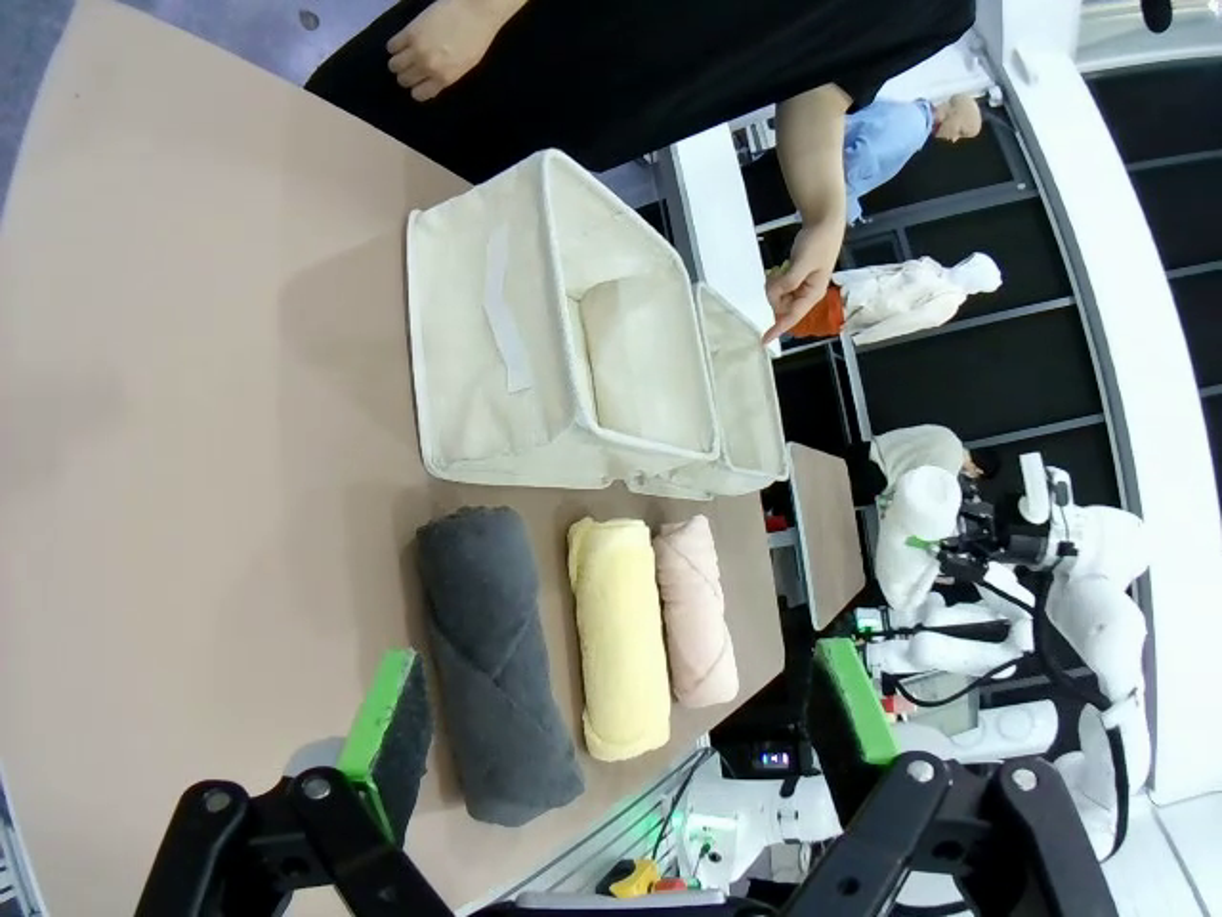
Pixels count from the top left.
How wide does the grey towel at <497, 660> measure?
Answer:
Something like 7.5 centimetres.
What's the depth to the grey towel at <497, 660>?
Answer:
That's 41.9 centimetres.
